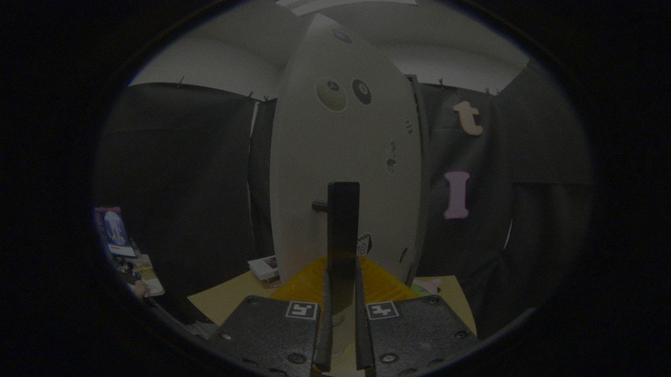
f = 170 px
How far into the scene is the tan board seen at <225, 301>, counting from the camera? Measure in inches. Around 19.5 inches.
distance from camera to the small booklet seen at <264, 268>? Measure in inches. It's 27.6 inches away.
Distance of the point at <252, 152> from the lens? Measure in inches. 45.4 inches.
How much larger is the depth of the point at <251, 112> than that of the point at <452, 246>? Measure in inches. Close to 11.0 inches.
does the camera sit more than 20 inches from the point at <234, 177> Yep
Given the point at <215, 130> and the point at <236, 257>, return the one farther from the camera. Looks like the point at <236, 257>.
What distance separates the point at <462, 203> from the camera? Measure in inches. Looks like 30.9 inches.
